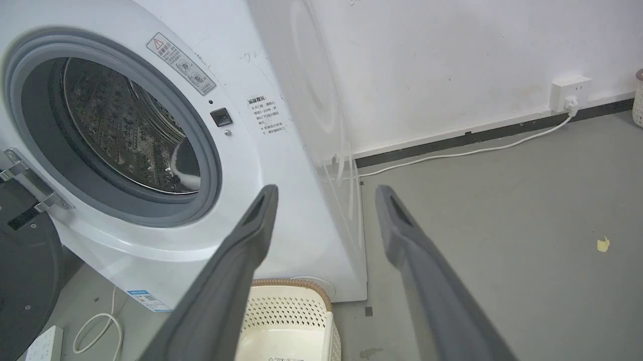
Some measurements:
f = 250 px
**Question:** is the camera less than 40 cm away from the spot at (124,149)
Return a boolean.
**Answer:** false

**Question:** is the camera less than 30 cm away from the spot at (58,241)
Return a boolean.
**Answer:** false

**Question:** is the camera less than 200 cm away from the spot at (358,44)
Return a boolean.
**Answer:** true

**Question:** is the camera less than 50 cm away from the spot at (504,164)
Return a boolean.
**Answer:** false

